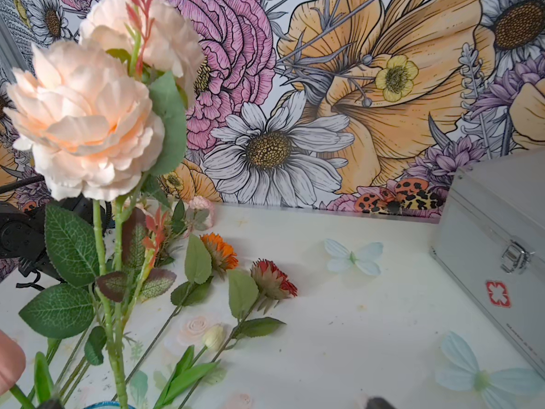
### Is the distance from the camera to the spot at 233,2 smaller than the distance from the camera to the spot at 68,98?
no

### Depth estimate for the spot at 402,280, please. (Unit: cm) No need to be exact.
55 cm

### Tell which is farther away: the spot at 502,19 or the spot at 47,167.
the spot at 502,19

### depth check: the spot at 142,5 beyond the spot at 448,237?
no

